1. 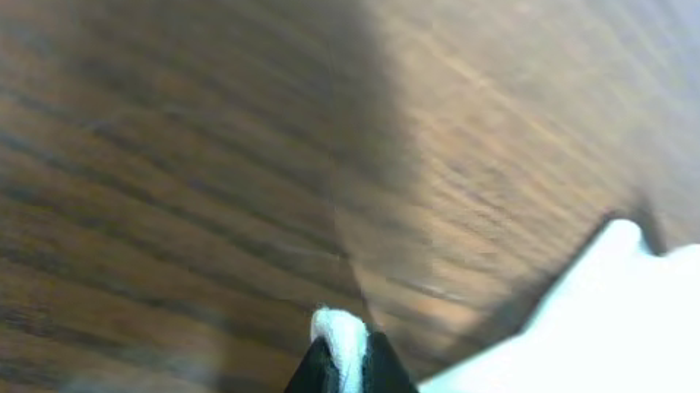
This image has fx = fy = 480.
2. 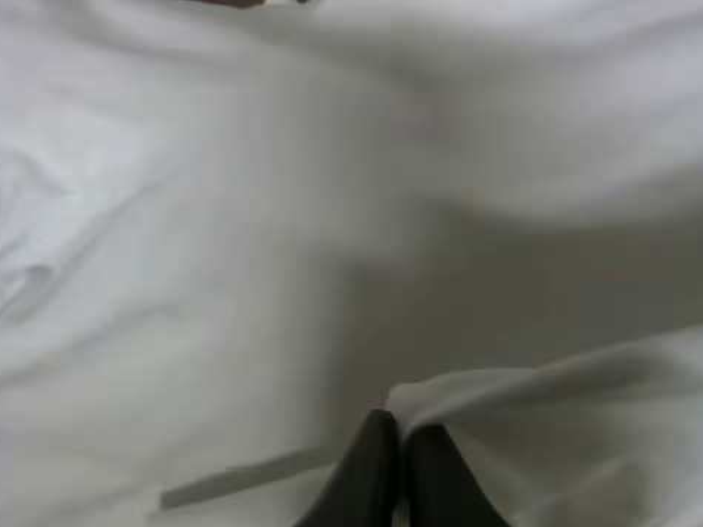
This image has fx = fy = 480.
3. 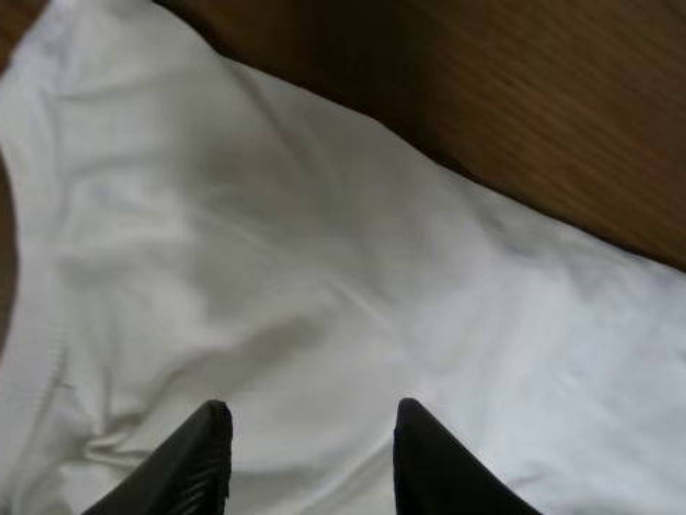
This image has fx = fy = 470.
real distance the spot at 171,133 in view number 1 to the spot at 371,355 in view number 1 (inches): 2.6
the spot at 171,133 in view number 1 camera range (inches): 4.2
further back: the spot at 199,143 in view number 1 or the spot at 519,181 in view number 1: spot at 519,181 in view number 1
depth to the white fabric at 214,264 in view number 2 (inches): 7.7
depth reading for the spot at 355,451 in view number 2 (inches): 2.9
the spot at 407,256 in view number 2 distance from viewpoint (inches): 6.7
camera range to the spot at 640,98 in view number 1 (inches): 7.9
